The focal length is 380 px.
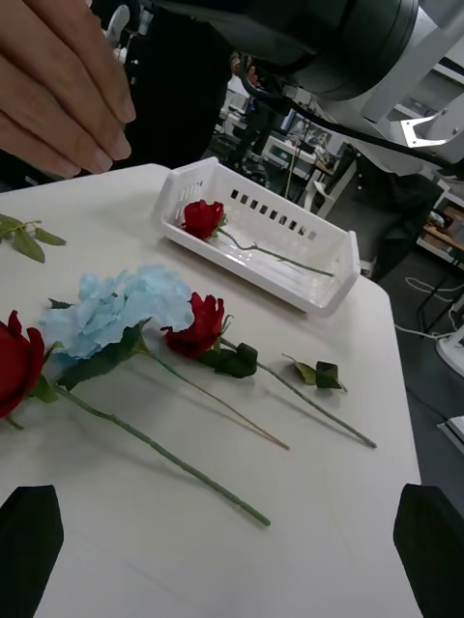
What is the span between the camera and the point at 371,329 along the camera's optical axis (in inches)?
30.11

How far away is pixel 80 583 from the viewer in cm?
25.0

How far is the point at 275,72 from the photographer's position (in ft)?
0.790

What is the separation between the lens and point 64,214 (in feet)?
2.028

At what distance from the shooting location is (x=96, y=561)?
0.263 metres

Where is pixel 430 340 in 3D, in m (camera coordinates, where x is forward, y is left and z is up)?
(2.954, -1.573, -0.245)

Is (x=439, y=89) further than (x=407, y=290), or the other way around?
(x=439, y=89)

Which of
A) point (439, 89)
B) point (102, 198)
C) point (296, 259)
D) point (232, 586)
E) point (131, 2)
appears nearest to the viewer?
point (232, 586)

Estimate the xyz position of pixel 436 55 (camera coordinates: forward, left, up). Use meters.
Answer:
(0.257, -0.141, 0.174)

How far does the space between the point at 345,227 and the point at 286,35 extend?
2.017m

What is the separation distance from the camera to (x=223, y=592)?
281mm

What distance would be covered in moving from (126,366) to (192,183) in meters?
0.450

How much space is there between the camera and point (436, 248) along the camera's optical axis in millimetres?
5008

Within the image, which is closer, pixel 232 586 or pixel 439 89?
pixel 232 586

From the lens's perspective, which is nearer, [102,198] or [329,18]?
[329,18]

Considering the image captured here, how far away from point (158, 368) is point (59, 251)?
9.36 inches

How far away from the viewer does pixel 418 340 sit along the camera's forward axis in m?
2.862

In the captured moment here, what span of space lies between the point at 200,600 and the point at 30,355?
0.224 m

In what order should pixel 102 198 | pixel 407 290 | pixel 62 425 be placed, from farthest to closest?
pixel 407 290, pixel 102 198, pixel 62 425

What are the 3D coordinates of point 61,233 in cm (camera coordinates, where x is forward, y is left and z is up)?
(57.1, 25.5, 11.5)

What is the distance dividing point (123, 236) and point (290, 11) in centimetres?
51.4

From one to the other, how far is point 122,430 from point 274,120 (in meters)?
1.020

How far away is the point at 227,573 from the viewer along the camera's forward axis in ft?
0.959
